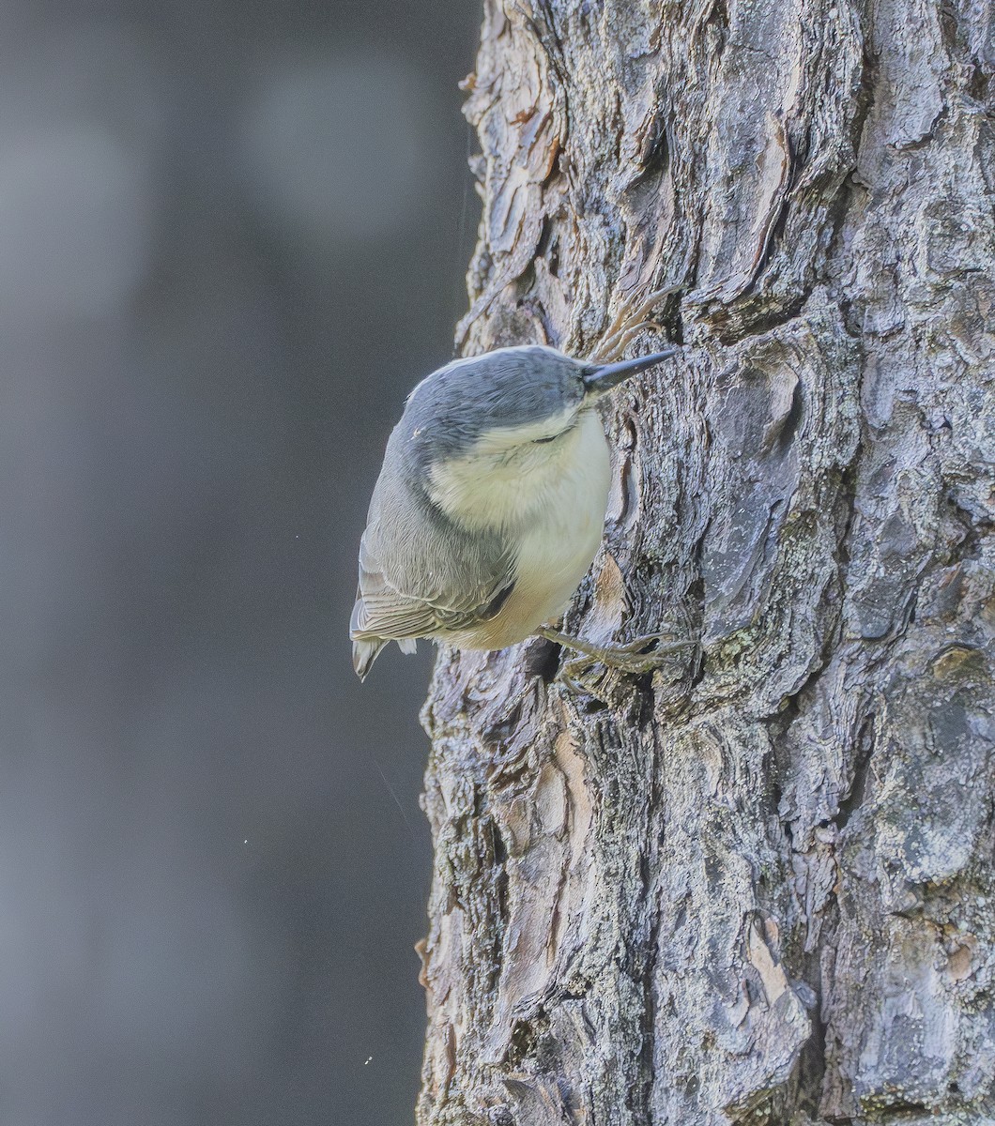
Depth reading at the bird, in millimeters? Approx. 415 millimeters
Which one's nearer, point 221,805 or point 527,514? Point 527,514
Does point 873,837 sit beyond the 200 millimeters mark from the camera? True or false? True
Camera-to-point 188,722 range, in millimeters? Approx. 533 millimeters
